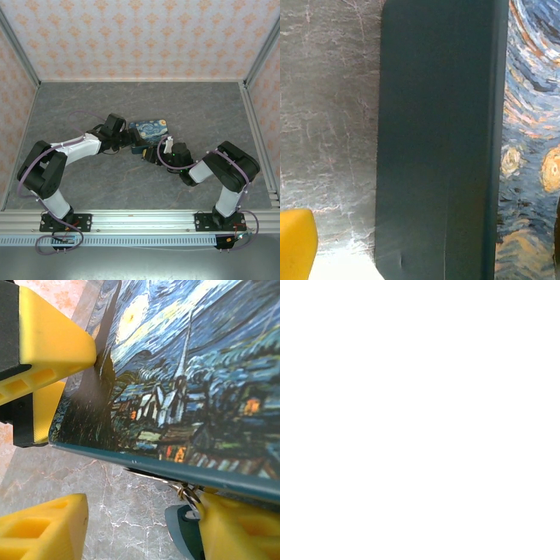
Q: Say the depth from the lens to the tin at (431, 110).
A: 9 cm.
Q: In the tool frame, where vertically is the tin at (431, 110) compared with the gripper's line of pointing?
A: Up by 3 cm.
